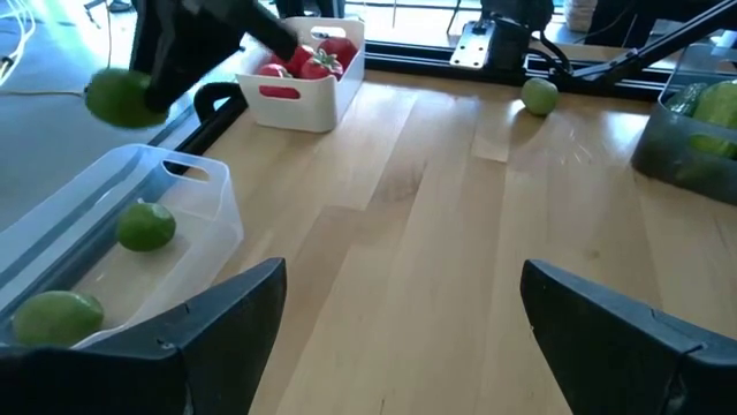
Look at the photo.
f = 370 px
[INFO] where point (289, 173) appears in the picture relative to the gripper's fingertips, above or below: Above.
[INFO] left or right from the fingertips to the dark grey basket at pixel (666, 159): Right.
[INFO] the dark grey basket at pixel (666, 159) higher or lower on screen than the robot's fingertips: Higher.
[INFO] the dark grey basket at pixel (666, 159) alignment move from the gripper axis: Right 0.316 m; down 0.031 m.
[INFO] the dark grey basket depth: 0.411 m.
